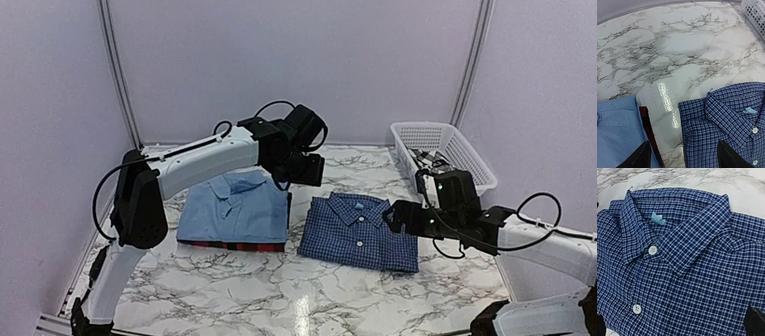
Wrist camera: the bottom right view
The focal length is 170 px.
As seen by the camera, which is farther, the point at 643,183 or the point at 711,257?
the point at 643,183

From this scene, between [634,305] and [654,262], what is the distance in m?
0.06

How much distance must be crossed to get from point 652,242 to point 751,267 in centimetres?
12.1

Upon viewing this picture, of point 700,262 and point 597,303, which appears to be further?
point 597,303

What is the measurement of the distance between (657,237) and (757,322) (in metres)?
0.16

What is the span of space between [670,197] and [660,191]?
0.085 feet

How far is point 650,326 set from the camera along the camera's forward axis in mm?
179

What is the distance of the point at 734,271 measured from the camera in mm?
173

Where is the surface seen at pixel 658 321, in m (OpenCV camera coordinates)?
(-0.024, 0.079, 0.176)

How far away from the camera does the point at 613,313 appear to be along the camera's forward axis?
0.669ft

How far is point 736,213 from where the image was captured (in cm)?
20.5

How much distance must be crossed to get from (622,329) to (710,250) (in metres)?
0.15

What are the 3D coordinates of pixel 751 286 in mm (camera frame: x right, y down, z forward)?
(76, 38, 166)

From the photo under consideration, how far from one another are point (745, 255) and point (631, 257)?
0.14 meters

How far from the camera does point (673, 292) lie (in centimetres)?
18.3

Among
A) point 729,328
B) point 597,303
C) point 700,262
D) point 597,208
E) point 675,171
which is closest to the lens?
point 729,328

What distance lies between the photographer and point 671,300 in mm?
181

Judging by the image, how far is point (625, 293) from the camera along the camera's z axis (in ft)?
0.67

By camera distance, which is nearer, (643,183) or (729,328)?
(729,328)

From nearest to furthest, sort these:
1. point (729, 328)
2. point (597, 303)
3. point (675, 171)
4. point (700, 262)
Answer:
1. point (729, 328)
2. point (700, 262)
3. point (597, 303)
4. point (675, 171)

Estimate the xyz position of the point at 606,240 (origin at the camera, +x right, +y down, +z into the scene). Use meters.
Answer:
(-0.108, -0.016, 0.227)

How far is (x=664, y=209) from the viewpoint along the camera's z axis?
220 millimetres

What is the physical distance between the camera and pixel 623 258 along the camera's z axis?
0.22 metres
